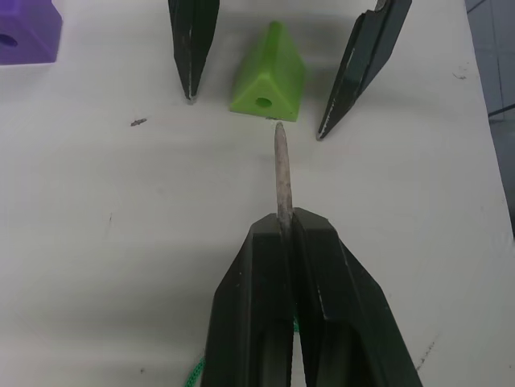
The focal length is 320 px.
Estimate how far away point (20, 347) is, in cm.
11.4
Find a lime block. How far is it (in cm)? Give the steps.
Pixel: (269, 74)
Endpoints: (262, 117), (281, 23)
Size in the image = sqrt((281 - 262)**2 + (117 - 23)**2) = 96 px
Actual size ~ 4.0 cm
Distance = focal length * actual size / size in the image = 320 * 4.0 / 96 = 13.3 cm
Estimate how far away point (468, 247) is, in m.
0.13
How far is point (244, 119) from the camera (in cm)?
14.5
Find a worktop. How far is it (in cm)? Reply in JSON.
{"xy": [121, 243], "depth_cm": 12.6}
